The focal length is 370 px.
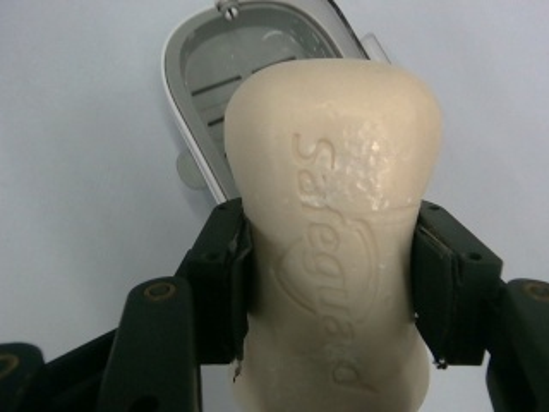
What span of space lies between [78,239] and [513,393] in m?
0.211

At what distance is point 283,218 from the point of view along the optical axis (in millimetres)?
81

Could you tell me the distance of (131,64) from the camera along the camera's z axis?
21.8 centimetres

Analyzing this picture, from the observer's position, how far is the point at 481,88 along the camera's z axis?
214 millimetres

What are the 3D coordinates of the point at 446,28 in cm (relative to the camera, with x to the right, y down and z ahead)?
(10.4, -10.7, 21.8)

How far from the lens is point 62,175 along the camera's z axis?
0.213 metres

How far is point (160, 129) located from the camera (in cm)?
21.5

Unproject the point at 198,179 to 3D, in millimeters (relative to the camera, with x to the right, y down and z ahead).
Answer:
(-33, -12, 165)

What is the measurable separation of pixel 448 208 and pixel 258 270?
6.33 inches

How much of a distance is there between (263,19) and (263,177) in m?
0.121

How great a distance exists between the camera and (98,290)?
20.7 centimetres

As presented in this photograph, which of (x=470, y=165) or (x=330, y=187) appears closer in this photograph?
(x=330, y=187)

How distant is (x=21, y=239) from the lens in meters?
0.210

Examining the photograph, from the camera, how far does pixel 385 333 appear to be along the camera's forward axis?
8.1cm

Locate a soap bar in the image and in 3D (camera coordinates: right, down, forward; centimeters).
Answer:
(335, 213), at (1.3, 0.2, 7.9)

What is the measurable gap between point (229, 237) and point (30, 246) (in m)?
0.178

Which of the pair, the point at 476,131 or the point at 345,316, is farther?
the point at 476,131
